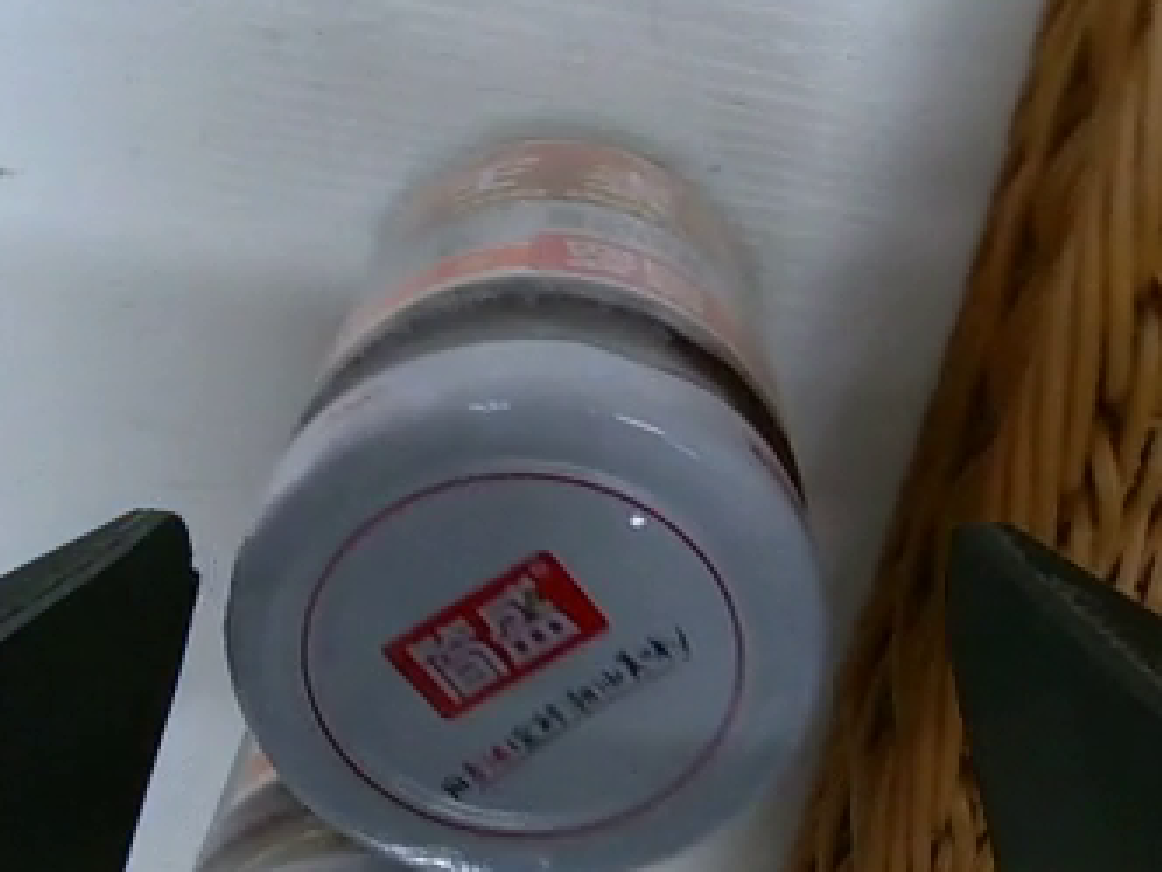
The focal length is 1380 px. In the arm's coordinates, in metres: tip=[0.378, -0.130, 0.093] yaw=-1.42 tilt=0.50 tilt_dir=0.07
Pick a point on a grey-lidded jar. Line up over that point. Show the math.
Grey-lidded jar: at (523, 618)
Going straight down, the gripper lands at: (559, 549)
Gap right in the picture ~ -0.004 m
Gap up in the picture ~ 0.002 m
Picture right, in the arm's axes = (cos(yaw), sin(yaw)) = (cos(-1.42), sin(-1.42)) = (0.150, -0.989)
Picture up, in the arm's axes = (-sin(yaw), cos(yaw)) = (0.989, 0.150)
Move = gap right * picture right + gap up * picture up = -0.004 * (0.150, -0.989) + 0.002 * (0.989, 0.150) = (0.001, 0.004) m
Goal = tip + move = (0.378, -0.130) + (0.001, 0.004) = (0.379, -0.126) m
Length of the move = sqrt(0.001**2 + 0.004**2) = 0.004 m
Lined up to begin with (within 0.02 m)? 0.004 < 0.02, so yes
